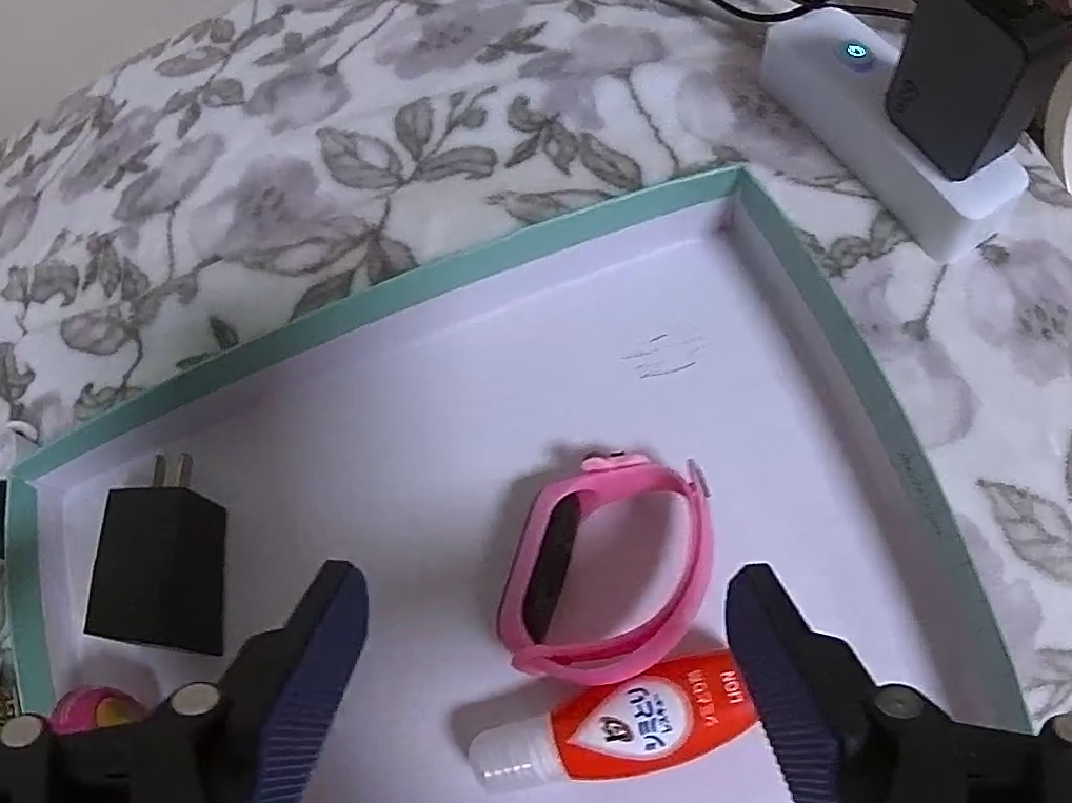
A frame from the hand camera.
If crop_x is updated from the black adapter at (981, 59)'s center x to the pink watch's center x, does the crop move toward the right or left? left
Suppose someone at the camera is told the pink watch is leftward of the black adapter. Were they told the truth? yes
